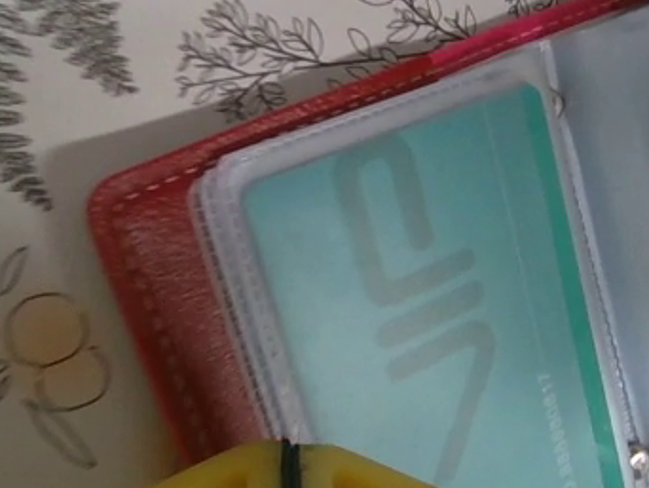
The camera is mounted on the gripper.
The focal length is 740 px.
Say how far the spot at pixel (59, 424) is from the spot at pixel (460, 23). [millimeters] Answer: 89 mm
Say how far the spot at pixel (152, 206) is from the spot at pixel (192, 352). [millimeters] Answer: 22 mm
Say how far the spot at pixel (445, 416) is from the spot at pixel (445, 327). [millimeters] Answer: 14 mm
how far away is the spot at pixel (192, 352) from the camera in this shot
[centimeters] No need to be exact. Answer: 10 cm
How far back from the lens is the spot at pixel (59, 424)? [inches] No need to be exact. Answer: 4 in
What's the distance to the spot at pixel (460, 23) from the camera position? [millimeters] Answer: 124 mm
